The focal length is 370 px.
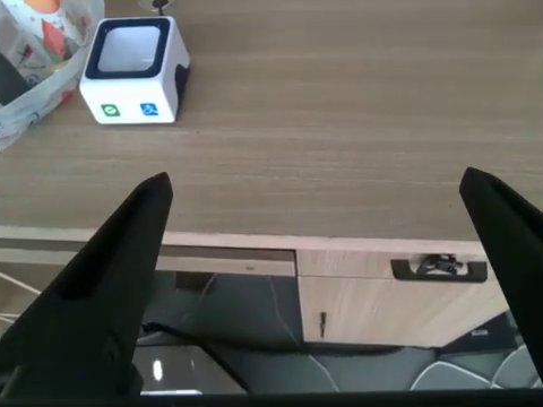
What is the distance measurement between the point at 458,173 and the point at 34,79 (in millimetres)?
539

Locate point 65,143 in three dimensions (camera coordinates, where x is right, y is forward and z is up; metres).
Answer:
(-0.239, 0.436, 0.071)

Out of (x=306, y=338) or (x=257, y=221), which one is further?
(x=306, y=338)

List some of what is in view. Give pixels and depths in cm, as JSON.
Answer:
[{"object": "scanner", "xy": [132, 71], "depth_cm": 40.1}]

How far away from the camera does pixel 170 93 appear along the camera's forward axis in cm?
41.6

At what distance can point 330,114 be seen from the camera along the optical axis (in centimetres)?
43.2

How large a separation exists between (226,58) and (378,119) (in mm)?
221

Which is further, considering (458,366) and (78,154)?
(458,366)

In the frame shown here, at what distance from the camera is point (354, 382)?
36.58 inches

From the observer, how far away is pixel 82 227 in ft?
1.23

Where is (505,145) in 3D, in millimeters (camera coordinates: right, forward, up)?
(256, 395, 64)

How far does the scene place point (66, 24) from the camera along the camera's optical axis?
0.47 metres

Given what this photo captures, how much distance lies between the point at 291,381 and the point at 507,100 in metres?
0.80

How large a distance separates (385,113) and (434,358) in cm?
78.7

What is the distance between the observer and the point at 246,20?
54.3cm

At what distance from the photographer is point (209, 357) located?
3.195 feet

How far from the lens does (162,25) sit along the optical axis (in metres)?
0.43
